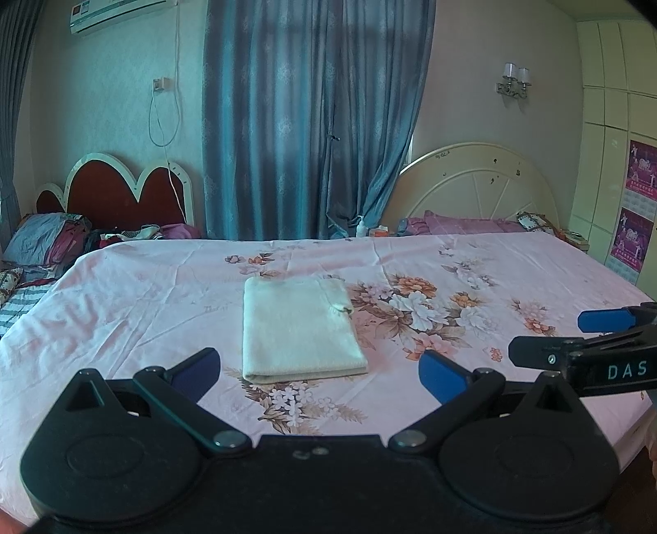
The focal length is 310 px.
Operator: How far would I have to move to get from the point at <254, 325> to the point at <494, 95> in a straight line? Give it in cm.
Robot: The distance is about 242.2 cm.
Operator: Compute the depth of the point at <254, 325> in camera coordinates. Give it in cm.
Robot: It's roughly 50.3 cm from the lens.
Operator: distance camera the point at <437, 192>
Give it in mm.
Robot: About 2028 mm from the camera.
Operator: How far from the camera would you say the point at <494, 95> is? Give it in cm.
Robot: Looks like 175.7 cm.
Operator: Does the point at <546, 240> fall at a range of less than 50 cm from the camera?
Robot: no
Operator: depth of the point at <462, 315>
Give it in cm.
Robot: 59.4 cm from the camera.
